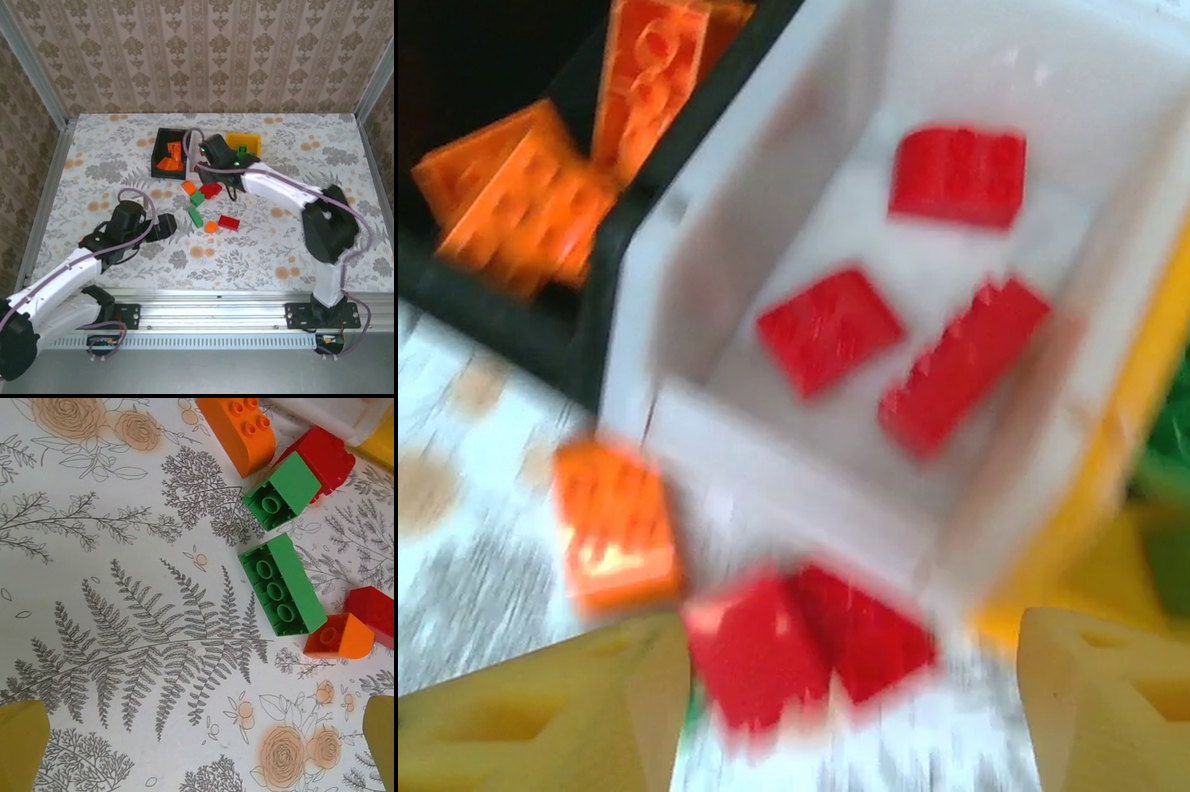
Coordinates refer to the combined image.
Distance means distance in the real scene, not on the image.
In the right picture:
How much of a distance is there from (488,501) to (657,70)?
0.157 m

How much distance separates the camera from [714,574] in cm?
21.7

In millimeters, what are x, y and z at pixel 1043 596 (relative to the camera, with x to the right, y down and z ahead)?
(65, 52, 163)

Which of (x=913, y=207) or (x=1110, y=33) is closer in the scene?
(x=1110, y=33)

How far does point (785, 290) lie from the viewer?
0.786 feet

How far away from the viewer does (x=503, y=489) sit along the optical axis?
0.228m

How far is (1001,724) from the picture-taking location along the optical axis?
200 mm

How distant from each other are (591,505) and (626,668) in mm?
138

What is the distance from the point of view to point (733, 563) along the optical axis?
0.713 feet

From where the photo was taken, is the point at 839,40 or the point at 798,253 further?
the point at 798,253

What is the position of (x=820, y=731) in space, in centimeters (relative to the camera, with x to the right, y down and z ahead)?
(0.9, 10.6, 20.2)

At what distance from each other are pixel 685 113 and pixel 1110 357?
12.5 centimetres

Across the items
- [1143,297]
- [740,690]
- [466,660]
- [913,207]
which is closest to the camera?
[1143,297]

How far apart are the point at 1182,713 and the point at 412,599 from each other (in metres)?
0.228

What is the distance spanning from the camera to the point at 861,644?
18.9cm

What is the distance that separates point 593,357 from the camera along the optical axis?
7.28 inches

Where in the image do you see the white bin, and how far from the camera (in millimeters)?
(725, 264), 198 millimeters

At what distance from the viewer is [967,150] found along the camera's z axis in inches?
9.09
